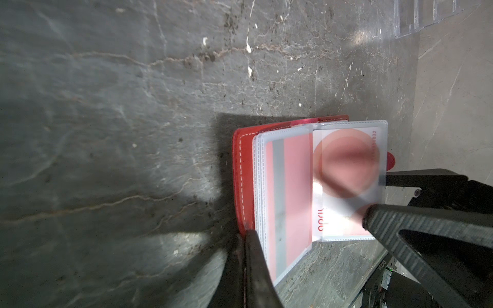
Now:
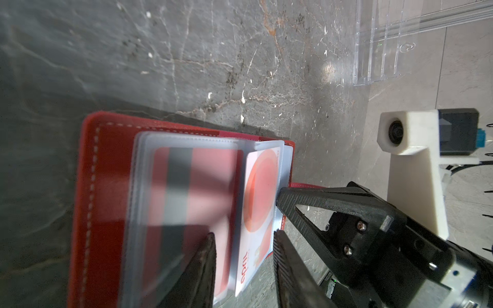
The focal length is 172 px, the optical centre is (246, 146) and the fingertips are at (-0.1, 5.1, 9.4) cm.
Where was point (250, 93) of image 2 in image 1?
[257, 41]
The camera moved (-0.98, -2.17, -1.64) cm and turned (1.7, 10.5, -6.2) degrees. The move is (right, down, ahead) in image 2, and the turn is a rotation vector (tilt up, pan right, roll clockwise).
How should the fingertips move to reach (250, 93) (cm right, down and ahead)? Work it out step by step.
Same point in image 1: (257, 41)
Lens distortion: small
Without the rotation = (257, 41) rotated by (-1.7, -10.5, 6.2) degrees = (236, 48)
Disparity in y = 48 − 93 = -45 px
Pixels from centre = 48 − 146 = -98 px
Depth = (focal length × move down − pixels from centre × move ahead) / disparity = (172 × (-2.17) − (-98) × (-1.64)) / (-45) = (-373.24 − 160.72) / (-45) = -533.96 / (-45) = 11.9 cm
Right of the camera ≈ 0.3 cm
Down from the camera ≈ -3.4 cm
From the fingertips = (right, down, depth) − fingertips = (0.3, -3.4, 11.9) − (-0.1, 5.1, 9.4) = (0.4, -8.5, 2.5) cm
Between the fingers? no
